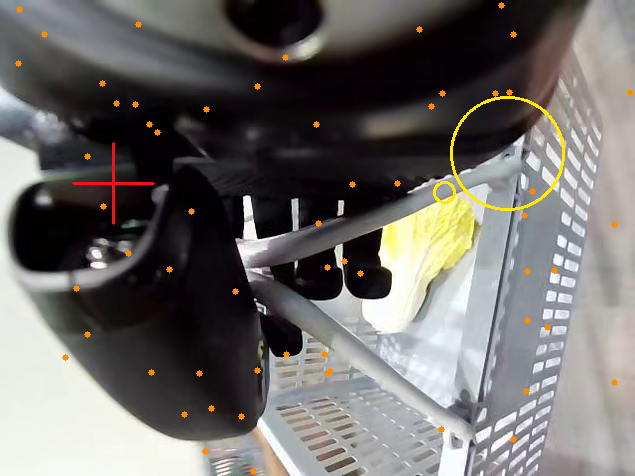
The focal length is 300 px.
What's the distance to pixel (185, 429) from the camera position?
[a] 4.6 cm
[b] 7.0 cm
[b]
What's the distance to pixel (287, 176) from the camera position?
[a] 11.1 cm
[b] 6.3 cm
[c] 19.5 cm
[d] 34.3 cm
[b]
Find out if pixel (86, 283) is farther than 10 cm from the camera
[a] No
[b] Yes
[a]
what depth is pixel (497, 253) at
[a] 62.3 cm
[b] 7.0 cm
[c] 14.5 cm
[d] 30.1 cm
[c]
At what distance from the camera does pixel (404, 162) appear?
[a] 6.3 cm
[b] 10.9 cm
[a]
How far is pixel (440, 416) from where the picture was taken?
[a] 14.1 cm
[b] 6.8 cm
[a]
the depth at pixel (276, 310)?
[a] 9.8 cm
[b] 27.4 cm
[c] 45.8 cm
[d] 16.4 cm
[a]
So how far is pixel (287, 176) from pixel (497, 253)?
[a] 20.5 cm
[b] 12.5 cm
[b]
